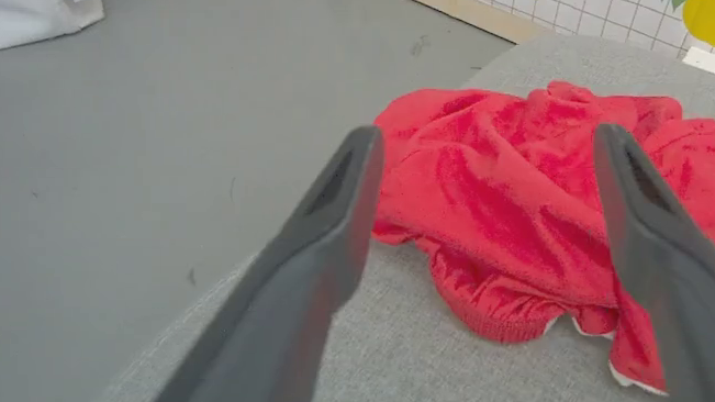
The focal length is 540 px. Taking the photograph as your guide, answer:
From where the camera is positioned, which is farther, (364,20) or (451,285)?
(364,20)

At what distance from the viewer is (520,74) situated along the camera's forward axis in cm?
43.1

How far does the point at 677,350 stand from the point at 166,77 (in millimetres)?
1138

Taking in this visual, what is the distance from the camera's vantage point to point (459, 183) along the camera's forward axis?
266 mm

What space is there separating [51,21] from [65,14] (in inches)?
1.14

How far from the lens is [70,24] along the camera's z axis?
1.196 m

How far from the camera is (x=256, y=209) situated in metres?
0.871

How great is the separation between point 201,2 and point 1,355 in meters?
0.851

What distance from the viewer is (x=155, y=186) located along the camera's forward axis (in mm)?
915

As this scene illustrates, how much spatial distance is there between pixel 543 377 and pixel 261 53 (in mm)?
1023

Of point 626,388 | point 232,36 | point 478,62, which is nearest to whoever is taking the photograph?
point 626,388

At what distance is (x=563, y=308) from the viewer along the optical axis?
25.4 centimetres

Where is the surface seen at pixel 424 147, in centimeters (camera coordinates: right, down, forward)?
(3.4, -2.8, 28.0)

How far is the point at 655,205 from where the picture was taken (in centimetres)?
8.9

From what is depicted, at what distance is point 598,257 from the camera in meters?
0.236

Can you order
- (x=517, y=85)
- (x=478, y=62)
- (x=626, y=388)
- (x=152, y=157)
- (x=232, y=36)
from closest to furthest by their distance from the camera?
(x=626, y=388) → (x=517, y=85) → (x=152, y=157) → (x=478, y=62) → (x=232, y=36)

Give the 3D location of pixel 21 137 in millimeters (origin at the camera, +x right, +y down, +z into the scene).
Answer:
(-555, -112, 1001)

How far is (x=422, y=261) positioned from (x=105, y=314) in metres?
0.593

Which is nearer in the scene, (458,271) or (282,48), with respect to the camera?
(458,271)

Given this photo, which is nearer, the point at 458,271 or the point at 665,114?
the point at 458,271

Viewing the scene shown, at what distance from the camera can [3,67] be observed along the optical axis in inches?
45.00

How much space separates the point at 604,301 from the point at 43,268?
781 millimetres

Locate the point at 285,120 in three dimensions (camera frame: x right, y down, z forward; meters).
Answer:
(-0.130, -0.148, 1.005)
